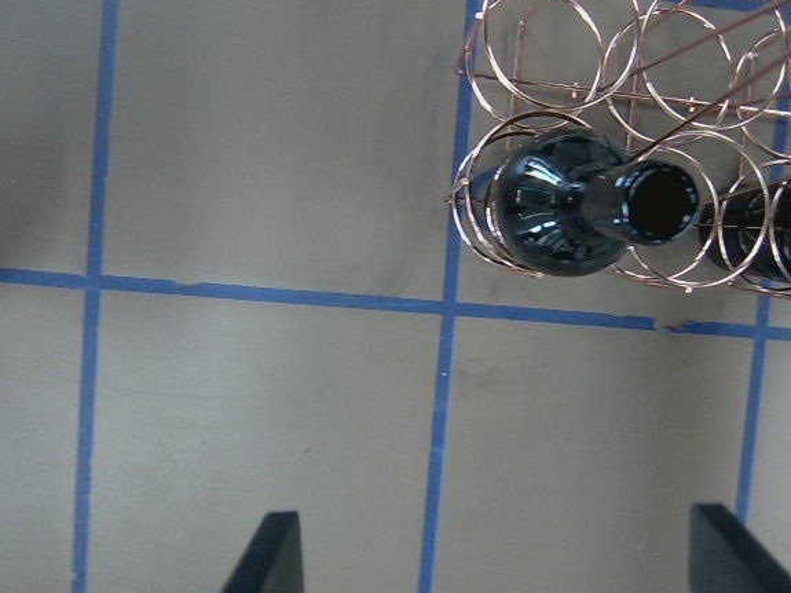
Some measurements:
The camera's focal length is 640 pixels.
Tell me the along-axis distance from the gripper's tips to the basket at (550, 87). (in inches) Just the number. 12.2
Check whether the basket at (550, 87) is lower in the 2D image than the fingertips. no
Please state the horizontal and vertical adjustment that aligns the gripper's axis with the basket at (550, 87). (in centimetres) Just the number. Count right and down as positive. [+6.4, -17.3]
